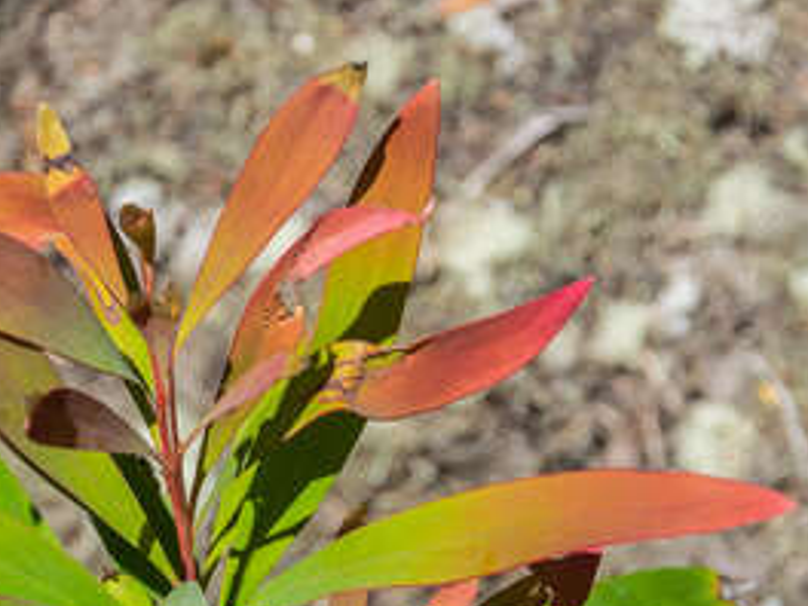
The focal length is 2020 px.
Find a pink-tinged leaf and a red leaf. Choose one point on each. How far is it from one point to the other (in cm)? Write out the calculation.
Pink-tinged leaf: pixel (518, 531), depth ≈ 34.2 cm
Red leaf: pixel (276, 182), depth ≈ 34.7 cm
Offset across the image ≈ 7.2 cm
Depth offset = 34.7 − 34.2 = 0.5 cm
Total distance = √(offset across the image² + depth offset²) = √(7.2² + 0.5²) = 7.2 cm
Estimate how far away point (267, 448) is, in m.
0.39
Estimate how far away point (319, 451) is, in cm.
39.2
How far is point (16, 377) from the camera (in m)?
0.37
